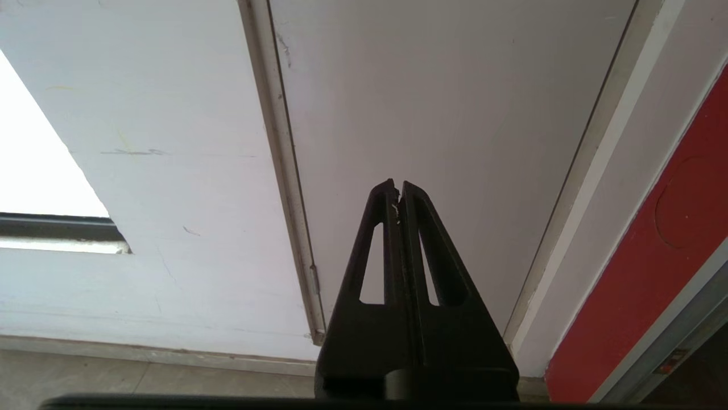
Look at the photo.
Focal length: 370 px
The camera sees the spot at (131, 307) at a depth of 101.0 cm.
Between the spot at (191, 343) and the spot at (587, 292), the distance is 105.8 cm.
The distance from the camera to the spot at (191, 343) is 108.1 cm.
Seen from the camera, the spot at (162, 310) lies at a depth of 100.3 cm.
